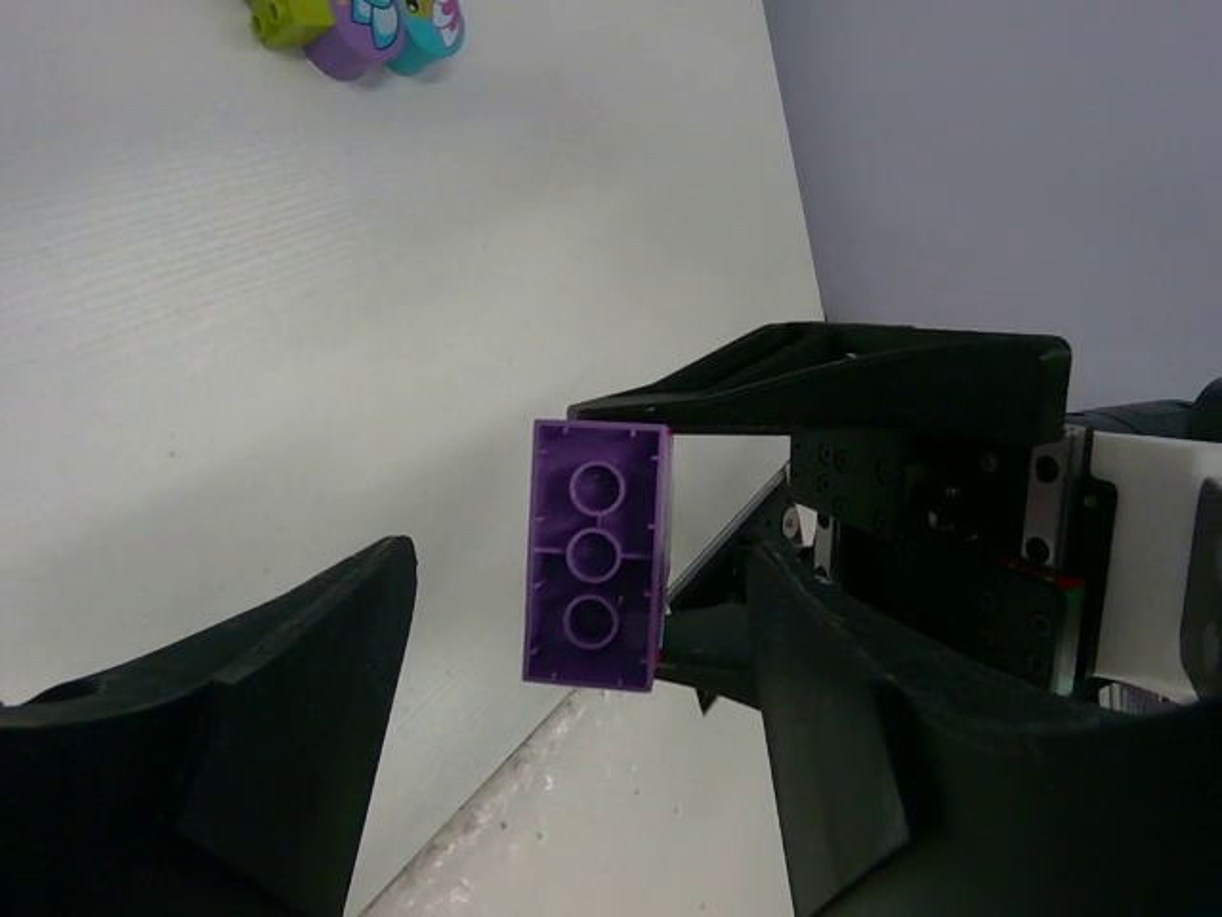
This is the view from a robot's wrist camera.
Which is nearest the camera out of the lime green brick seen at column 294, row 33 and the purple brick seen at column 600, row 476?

the purple brick

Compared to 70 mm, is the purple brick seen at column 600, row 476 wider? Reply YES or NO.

NO

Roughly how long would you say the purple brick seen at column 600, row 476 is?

approximately 62 mm

